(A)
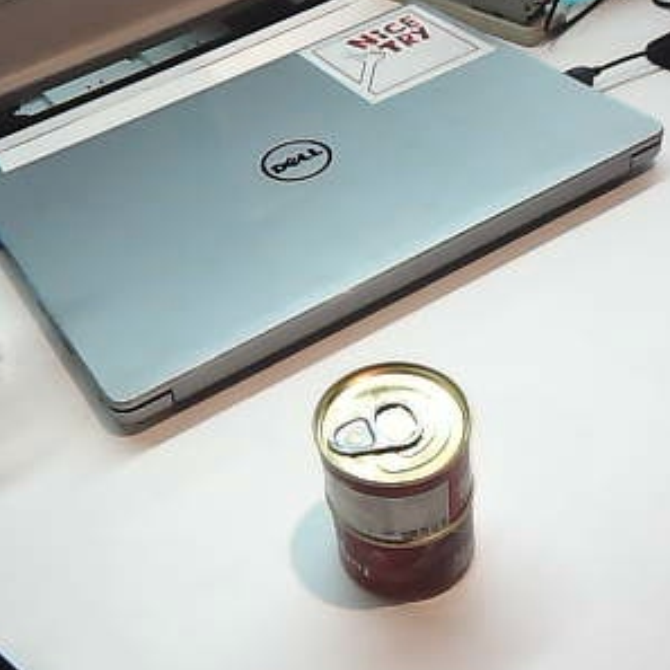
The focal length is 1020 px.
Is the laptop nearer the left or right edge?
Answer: left
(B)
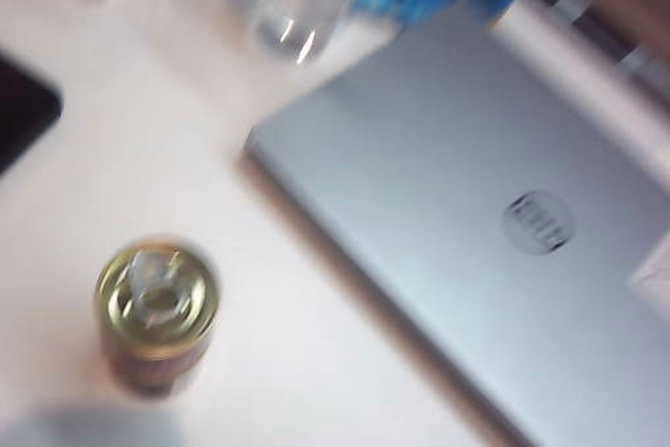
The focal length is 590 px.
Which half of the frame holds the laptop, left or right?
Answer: right
